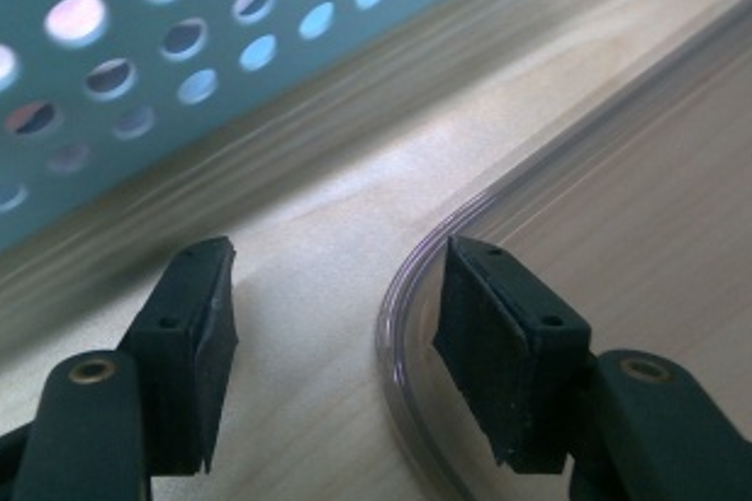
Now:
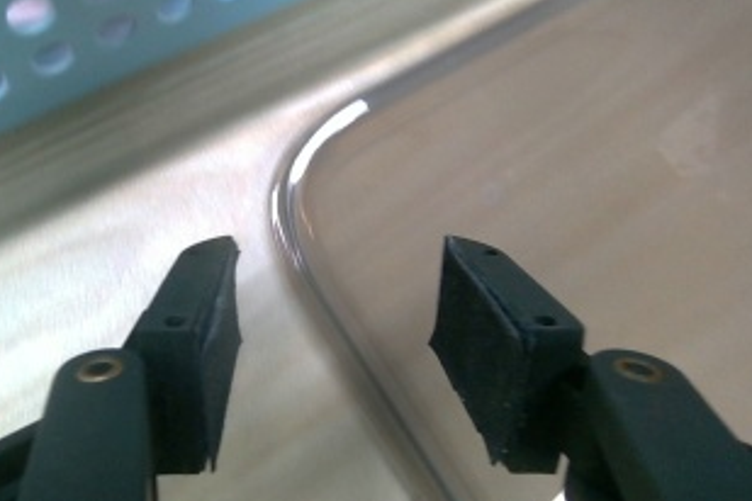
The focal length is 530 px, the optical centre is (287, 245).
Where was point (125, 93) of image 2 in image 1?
[157, 178]
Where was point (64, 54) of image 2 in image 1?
[82, 152]
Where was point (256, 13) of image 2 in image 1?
[295, 76]
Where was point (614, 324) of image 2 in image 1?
hidden
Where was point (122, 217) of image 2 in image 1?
hidden
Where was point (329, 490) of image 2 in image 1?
out of view
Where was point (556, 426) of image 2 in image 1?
on the gripper
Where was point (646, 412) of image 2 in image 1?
on the gripper
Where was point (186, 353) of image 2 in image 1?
on the gripper
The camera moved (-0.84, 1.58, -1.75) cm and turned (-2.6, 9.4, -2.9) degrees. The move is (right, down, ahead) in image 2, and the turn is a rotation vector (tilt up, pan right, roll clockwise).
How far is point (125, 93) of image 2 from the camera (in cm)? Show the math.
Match in image 1: (157, 178)
Lens distortion: small
Corrected for the turn = (157, 178) rotated by (2.6, -9.4, 2.9) degrees = (63, 140)
Disparity in x = 63 − 125 = -62 px
Pixels from centre = 63 − 287 = -224 px
Depth = (focal length × move right − pixels from centre × move ahead) ÷ disparity = (530 × (-0.84) − (-224) × (-1.75)) ÷ (-62) = (-445.2 − 392) ÷ (-62) = -837.2 ÷ (-62) = 13.5 cm
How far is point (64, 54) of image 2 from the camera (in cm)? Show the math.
Match in image 1: (82, 152)
Lens distortion: small
Corrected for the turn = (82, 152) rotated by (2.6, -9.4, 2.9) degrees = (-22, 105)
Disparity in x = -22 − 64 = -86 px
Pixels from centre = -22 − 287 = -309 px
Depth = (focal length × move right − pixels from centre × move ahead) ÷ disparity = (530 × (-0.84) − (-309) × (-1.75)) ÷ (-86) = (-445.2 − 540.75) ÷ (-86) = -985.95 ÷ (-86) = 11.5 cm
